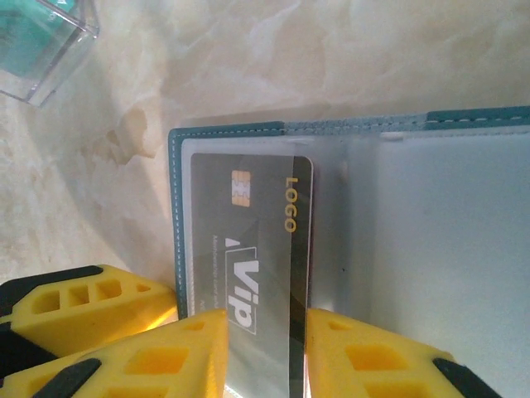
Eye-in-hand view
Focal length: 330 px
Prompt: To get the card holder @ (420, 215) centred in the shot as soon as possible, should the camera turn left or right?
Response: right

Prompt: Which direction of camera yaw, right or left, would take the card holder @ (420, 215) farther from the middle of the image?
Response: left

